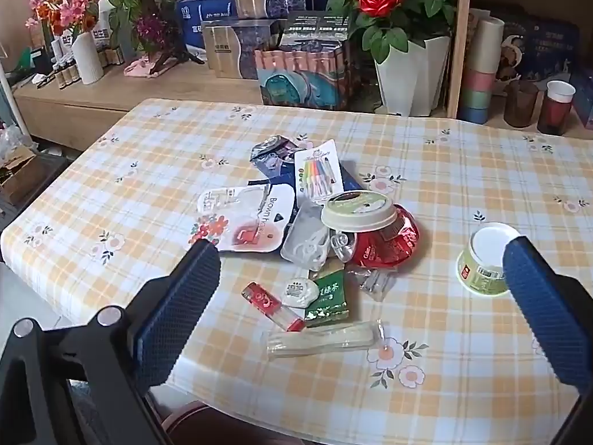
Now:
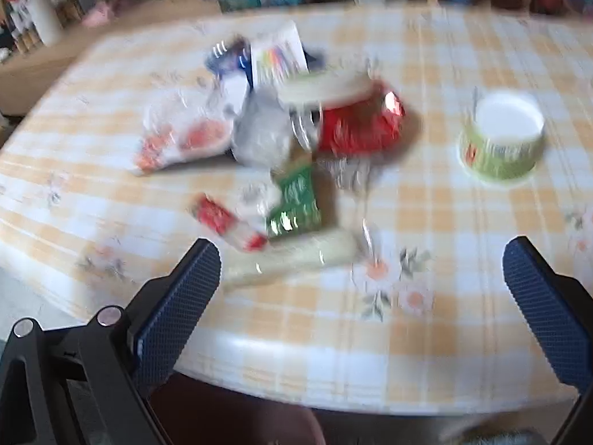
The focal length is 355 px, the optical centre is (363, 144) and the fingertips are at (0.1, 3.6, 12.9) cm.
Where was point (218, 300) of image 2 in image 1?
[263, 364]
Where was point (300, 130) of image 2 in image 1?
[337, 244]
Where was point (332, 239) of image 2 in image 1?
[355, 329]
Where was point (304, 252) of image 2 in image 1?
[333, 336]
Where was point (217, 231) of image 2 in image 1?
[265, 313]
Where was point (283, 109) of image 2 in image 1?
[324, 224]
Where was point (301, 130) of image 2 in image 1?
[338, 244]
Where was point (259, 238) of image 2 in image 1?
[299, 322]
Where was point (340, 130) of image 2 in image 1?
[368, 250]
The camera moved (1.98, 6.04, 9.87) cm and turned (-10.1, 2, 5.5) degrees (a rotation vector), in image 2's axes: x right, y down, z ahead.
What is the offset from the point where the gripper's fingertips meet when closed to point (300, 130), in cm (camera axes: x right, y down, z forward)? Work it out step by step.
Same point in image 1: (337, 244)
Lens distortion: too large to triangulate
Depth ~ 31.2 cm
Right of the camera = (x - centre x) * depth / focal length = (300 - 363) * 31.2 / 355 = -5.5 cm
Down from the camera = (y - centre y) * depth / focal length = (130 - 144) * 31.2 / 355 = -1.2 cm
From the fingertips = (right, down, depth) - fingertips = (-5.5, -1.2, 31.2) - (0.1, 3.6, 12.9) = (-5.6, -4.8, 18.3) cm
Between the fingers? no
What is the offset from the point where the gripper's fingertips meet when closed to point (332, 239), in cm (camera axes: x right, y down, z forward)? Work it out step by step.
Same point in image 1: (355, 329)
Lens distortion: too large to triangulate
Depth ~ 28.6 cm
Right of the camera ~ -2.5 cm
Down from the camera ~ 7.9 cm
From the fingertips = (right, down, depth) - fingertips = (-2.5, 7.9, 28.6) - (0.1, 3.6, 12.9) = (-2.6, 4.3, 15.7) cm
Between the fingers? no
